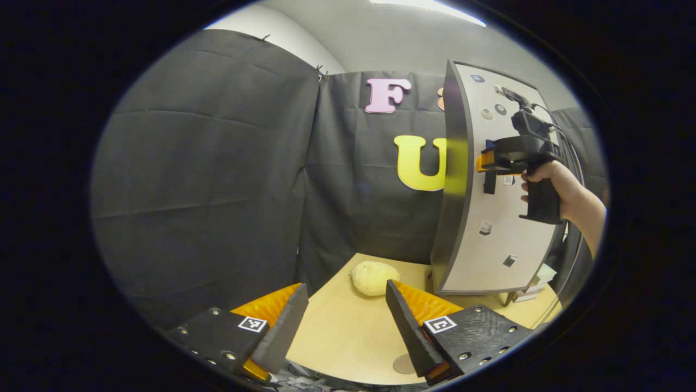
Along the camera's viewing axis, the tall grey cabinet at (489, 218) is 0.336m out.
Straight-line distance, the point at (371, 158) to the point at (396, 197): 0.283m.
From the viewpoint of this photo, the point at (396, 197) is 0.864m away.
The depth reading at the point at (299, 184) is 0.974m.
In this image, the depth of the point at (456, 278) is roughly 0.394m.
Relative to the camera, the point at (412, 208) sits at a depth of 0.844m.
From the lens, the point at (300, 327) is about 0.392m away.
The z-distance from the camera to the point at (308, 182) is 1.010m.
